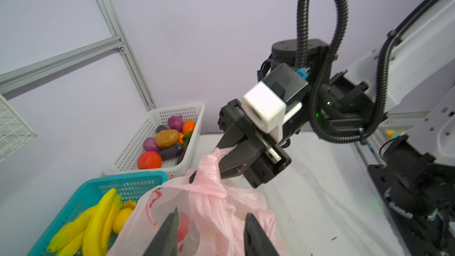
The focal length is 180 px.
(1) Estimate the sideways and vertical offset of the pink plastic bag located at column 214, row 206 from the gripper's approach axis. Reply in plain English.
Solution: It's 0.1 inches to the right and 1.4 inches down in the gripper's frame.
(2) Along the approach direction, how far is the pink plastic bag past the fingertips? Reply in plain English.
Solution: It's 1.6 inches.
